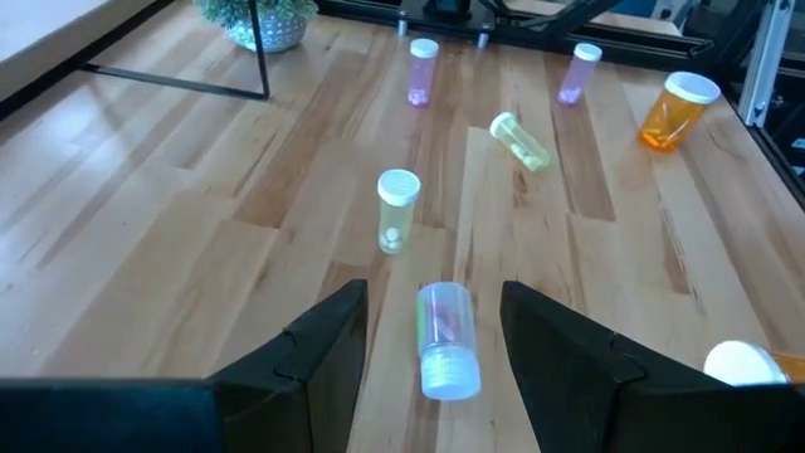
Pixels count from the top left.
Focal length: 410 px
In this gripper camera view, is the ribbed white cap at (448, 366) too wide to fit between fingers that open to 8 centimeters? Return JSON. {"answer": false}
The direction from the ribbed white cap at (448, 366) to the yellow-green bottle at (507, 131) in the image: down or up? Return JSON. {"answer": "up"}
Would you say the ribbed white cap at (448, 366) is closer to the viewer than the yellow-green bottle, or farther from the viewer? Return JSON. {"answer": "closer"}
